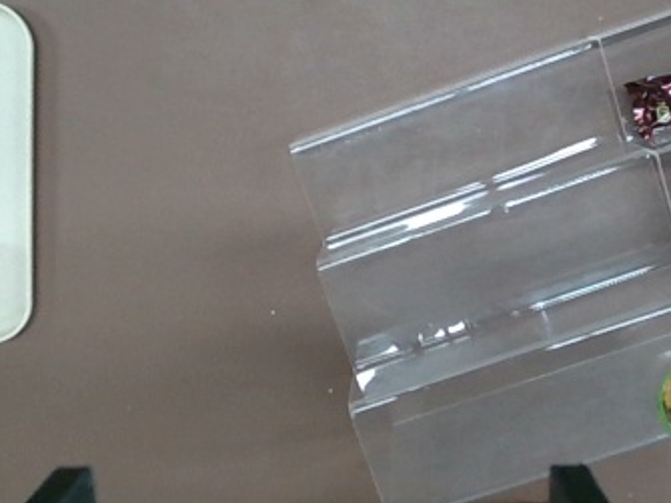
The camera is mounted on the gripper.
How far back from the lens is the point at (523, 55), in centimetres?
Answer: about 55.5 centimetres
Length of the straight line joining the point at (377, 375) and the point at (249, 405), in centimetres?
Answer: about 12.3 centimetres
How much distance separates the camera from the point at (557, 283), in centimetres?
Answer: about 59.0 centimetres
